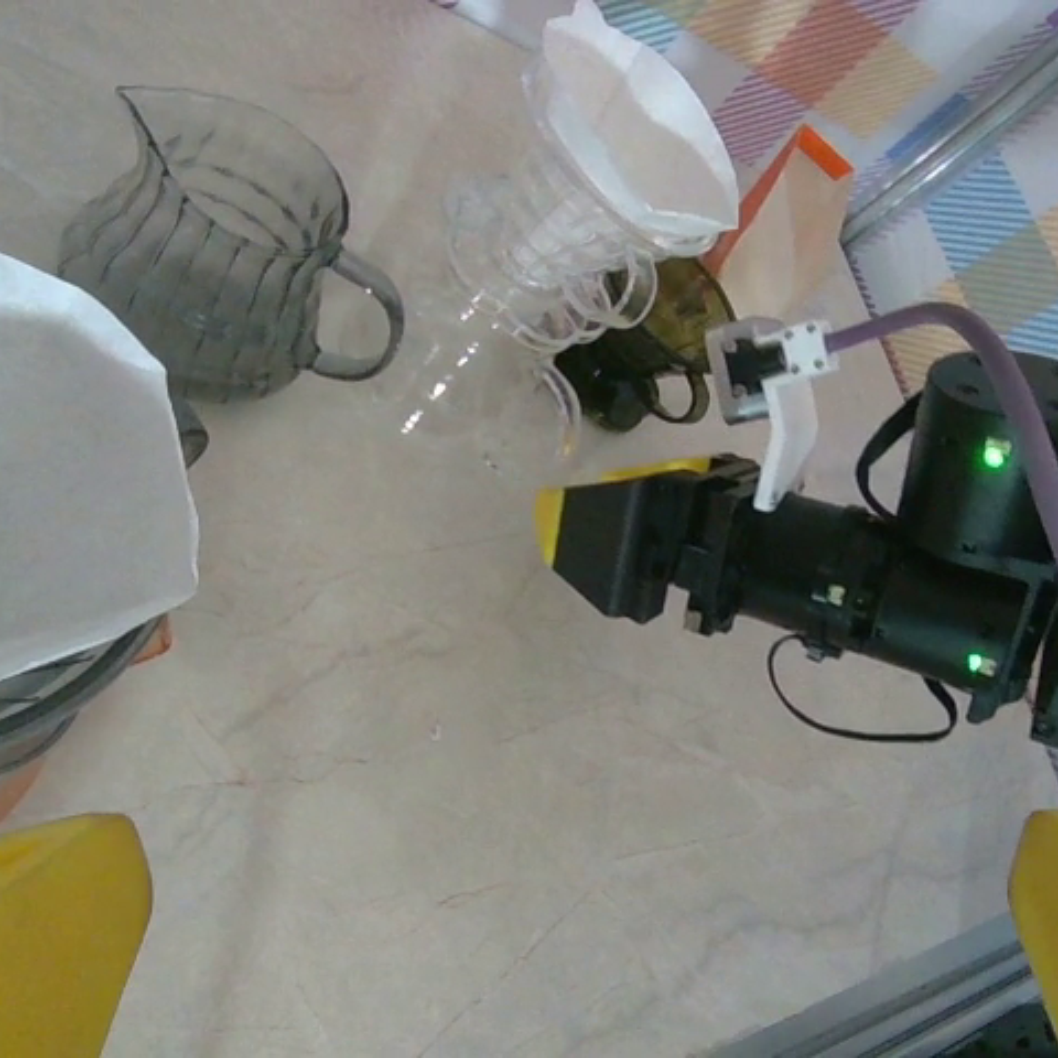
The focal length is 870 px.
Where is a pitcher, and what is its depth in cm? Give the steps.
Pixel: (210, 243)
Opposite edges: (89, 203), (403, 321)
Span in the image = sqrt((403 - 89)^2 + (321 - 203)^2) = 335 px
Physical span: about 13.2 cm
Distance = focal length * physical span / span in the image = 870 * 13.2 / 335 = 34.3 cm
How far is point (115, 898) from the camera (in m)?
0.088
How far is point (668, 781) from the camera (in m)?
0.458
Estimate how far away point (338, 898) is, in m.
0.330
